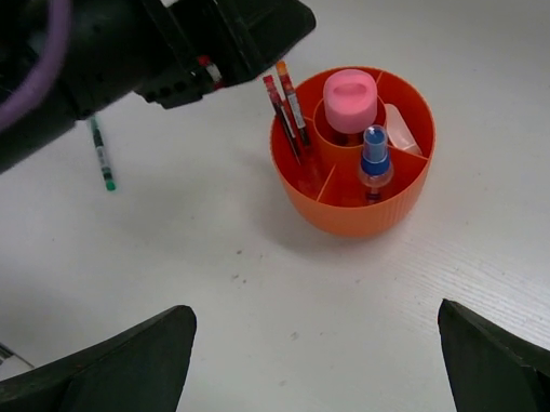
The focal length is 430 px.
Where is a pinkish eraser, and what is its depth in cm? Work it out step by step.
Position in the image: (348, 89)
Edges: (350, 69), (350, 133)
Span in pixels = 133 − 69 = 64 px
Real span ≈ 4.7 cm
Depth = focal length × real span / span in pixels = 430 × 4.7 / 64 = 31.6 cm
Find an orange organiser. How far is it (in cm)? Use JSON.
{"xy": [324, 189], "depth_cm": 36.5}
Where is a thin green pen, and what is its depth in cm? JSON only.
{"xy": [96, 134], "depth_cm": 51.2}
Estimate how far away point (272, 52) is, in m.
0.254
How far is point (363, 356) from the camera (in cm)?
41.0
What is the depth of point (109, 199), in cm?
48.9
